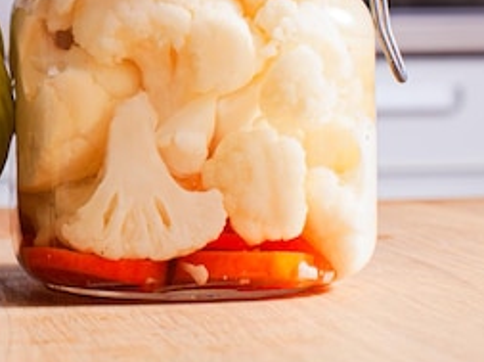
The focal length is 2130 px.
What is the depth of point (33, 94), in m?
0.657
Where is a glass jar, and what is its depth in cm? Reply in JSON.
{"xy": [194, 56], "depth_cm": 62.9}
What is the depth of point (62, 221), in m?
0.648
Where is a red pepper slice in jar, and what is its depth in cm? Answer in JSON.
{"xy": [253, 271], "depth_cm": 63.0}
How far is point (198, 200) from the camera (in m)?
0.626
